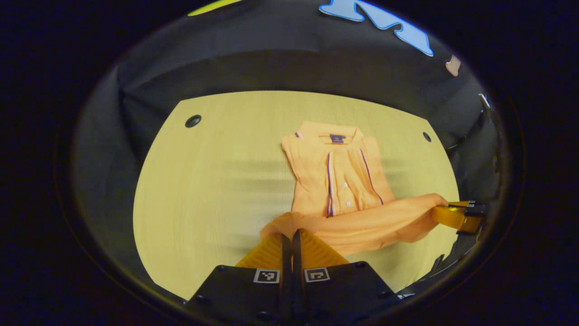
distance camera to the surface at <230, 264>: 16.4 cm
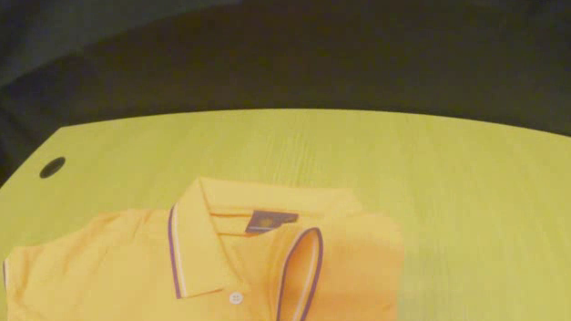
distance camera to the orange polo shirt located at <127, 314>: 16.6 cm
